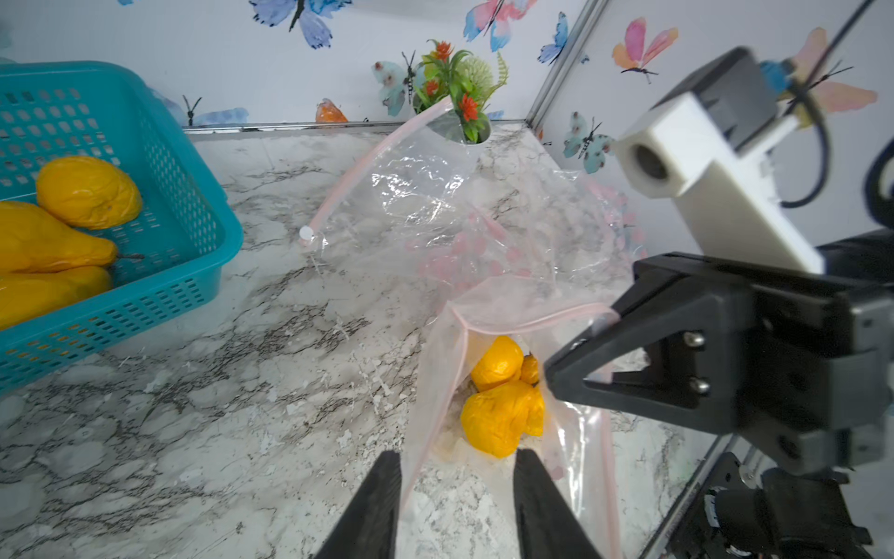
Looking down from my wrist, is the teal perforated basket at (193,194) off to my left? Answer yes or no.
yes
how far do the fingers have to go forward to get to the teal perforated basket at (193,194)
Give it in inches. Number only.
9.6
